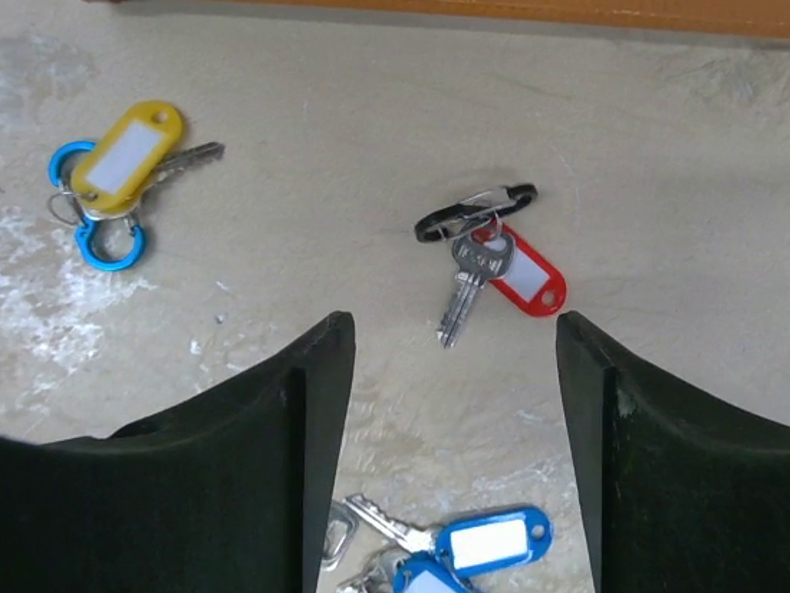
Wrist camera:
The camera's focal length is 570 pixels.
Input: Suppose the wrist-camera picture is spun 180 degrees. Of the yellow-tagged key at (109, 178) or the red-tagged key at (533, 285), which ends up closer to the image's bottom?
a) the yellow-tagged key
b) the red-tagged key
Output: a
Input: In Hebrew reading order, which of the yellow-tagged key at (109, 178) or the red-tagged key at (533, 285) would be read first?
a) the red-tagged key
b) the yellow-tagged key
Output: a
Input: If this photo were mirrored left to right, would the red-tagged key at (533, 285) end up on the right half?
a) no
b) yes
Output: a
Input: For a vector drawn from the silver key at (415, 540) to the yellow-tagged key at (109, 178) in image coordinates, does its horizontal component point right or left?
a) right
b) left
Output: b
